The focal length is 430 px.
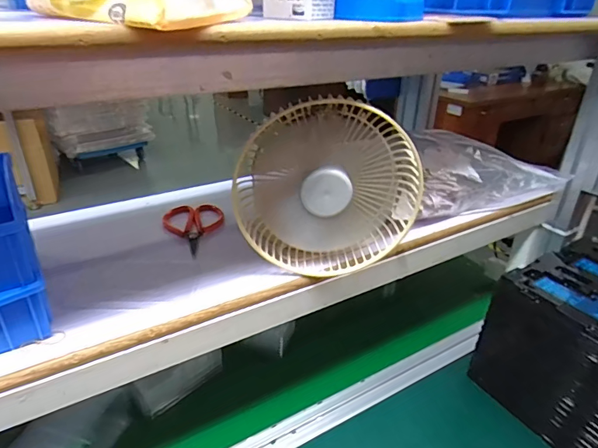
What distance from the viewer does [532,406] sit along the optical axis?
1.847 ft

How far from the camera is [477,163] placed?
62.3cm

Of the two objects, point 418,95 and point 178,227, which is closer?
point 178,227

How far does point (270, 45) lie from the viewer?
316 millimetres

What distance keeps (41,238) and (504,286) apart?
59.7 centimetres

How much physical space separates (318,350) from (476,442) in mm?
382

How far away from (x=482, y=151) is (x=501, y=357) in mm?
294

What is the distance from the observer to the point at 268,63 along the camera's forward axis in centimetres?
37.8

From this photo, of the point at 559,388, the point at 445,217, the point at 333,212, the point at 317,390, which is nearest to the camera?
the point at 333,212

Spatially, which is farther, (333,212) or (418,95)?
(418,95)

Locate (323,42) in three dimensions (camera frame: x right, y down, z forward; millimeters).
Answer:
(20, -145, 342)

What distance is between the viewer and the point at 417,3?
395 millimetres

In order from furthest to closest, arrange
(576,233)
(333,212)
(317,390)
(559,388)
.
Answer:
(317,390), (576,233), (559,388), (333,212)

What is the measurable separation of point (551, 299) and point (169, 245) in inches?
18.86

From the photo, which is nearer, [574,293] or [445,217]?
[574,293]

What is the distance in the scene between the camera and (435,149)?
0.619 meters

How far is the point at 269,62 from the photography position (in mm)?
378

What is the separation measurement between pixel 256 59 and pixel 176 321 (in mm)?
258

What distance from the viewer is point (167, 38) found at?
272mm

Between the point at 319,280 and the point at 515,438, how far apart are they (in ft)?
1.127

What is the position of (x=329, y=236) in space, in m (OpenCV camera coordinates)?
(0.035, 0.014, 0.495)

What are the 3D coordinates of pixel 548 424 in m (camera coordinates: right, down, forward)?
(0.317, 0.256, 0.548)

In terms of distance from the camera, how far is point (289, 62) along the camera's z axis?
15.02 inches
